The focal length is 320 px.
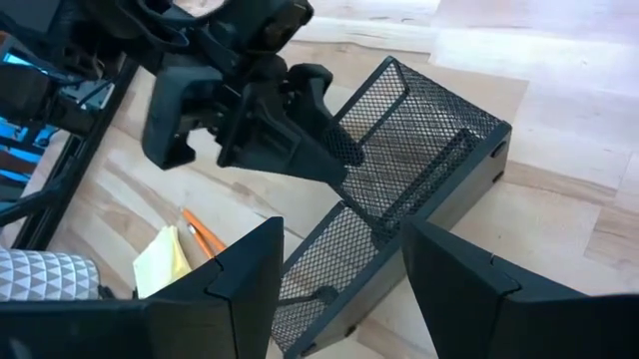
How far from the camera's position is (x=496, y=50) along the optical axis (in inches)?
12.02

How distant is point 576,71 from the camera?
0.886 feet

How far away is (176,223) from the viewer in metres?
0.441

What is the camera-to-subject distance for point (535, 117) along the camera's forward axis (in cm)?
27.6

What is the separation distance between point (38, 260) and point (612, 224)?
630 mm

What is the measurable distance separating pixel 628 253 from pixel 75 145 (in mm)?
770

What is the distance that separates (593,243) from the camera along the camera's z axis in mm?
235

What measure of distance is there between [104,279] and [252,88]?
17.89 inches

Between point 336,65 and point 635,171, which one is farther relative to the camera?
point 336,65

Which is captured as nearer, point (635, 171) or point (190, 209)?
point (635, 171)

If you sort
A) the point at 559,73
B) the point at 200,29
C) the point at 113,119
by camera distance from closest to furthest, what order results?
the point at 200,29, the point at 559,73, the point at 113,119

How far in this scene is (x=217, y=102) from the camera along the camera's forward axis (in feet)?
0.616

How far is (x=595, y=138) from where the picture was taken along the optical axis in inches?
9.91

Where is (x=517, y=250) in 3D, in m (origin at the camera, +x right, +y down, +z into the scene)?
(0.159, 0.058, 0.256)

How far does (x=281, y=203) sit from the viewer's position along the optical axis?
37.1cm

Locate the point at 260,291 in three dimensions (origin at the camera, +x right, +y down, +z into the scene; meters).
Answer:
(-0.014, 0.027, 0.076)

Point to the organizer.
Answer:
(399,213)

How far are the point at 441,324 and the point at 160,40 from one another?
0.731 ft
